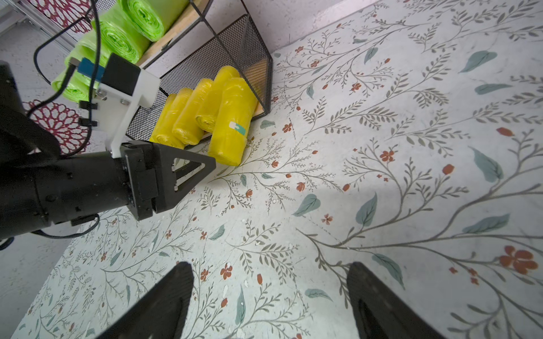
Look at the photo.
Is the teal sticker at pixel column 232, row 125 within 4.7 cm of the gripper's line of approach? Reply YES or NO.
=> NO
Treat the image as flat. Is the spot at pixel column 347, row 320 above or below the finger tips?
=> below
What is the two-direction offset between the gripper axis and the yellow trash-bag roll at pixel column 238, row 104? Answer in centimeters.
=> left 5.2 cm and up 3.5 cm
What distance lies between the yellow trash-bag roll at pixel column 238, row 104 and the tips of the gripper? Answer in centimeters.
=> 26.1 cm
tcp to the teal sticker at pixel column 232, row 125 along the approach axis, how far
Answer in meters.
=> 0.228 m
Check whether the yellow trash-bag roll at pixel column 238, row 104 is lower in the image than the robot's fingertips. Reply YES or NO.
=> NO
